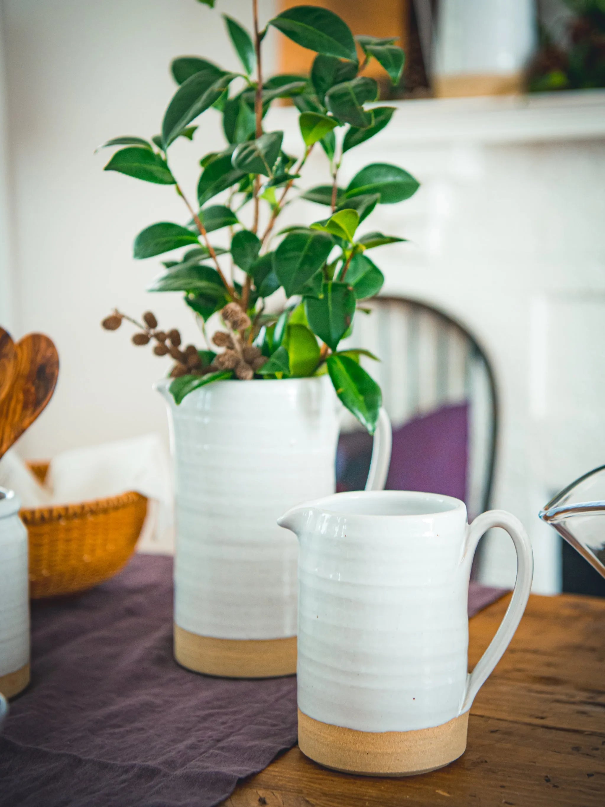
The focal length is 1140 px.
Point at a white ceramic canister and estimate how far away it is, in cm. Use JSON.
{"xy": [243, 511], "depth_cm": 89.0}
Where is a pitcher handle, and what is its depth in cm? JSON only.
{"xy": [515, 600], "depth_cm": 76.2}
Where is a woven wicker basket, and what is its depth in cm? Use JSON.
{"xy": [81, 540], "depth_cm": 104.8}
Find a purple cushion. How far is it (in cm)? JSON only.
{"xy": [414, 454], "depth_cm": 192.0}
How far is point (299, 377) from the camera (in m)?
0.92
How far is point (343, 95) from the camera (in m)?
0.83
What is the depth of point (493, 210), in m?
2.18
